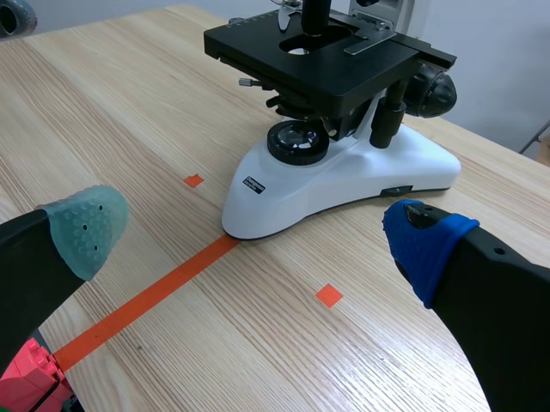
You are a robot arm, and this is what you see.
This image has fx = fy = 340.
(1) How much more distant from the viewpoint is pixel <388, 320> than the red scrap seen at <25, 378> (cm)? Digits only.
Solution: 8.3
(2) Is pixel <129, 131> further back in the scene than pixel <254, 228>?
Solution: Yes
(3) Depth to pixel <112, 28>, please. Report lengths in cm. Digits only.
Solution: 71.9
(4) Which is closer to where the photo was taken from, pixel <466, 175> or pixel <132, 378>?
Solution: pixel <132, 378>
